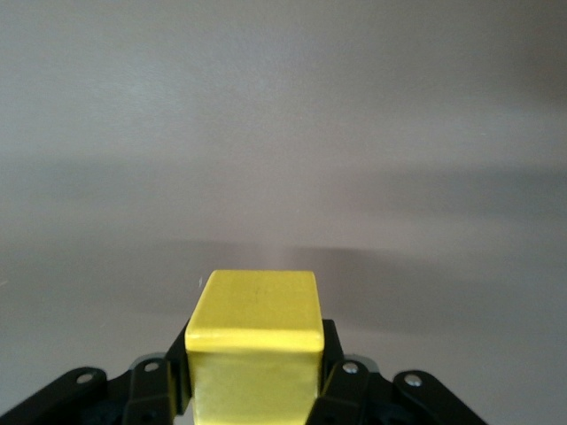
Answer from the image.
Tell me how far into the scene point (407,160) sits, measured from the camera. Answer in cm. Roughly 22.3cm
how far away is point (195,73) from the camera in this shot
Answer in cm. Roughly 22.6cm
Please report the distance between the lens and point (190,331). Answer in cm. Roughly 12.3cm
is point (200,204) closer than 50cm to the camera Yes
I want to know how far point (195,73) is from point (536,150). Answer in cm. Roughly 22.4cm
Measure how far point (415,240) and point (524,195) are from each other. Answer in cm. Roughly 7.4cm
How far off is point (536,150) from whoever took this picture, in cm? Roughly 21.2cm
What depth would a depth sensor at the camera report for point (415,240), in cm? Roughly 23.4cm
